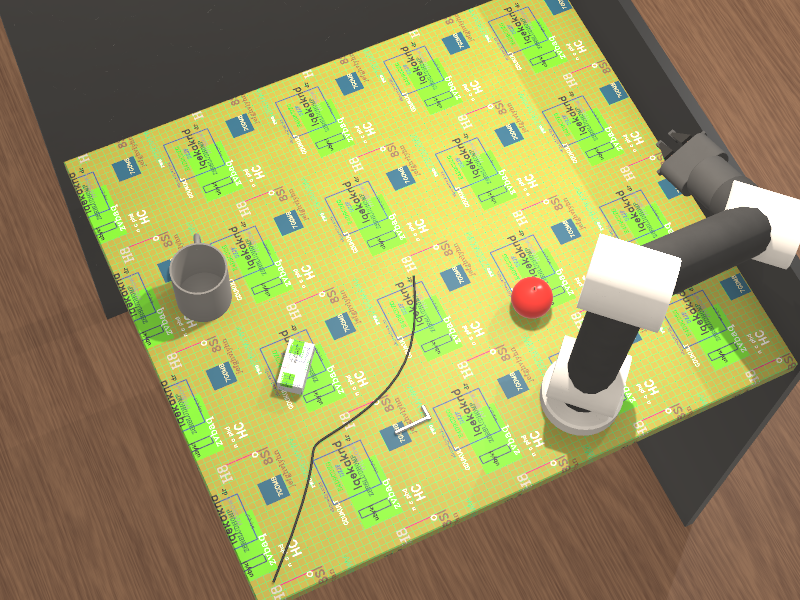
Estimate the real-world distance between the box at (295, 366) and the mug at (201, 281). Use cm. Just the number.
23

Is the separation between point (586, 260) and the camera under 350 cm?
yes

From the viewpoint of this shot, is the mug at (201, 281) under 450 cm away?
yes

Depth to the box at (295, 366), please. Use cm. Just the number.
237

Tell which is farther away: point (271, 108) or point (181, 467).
point (181, 467)

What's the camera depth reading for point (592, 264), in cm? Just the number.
187

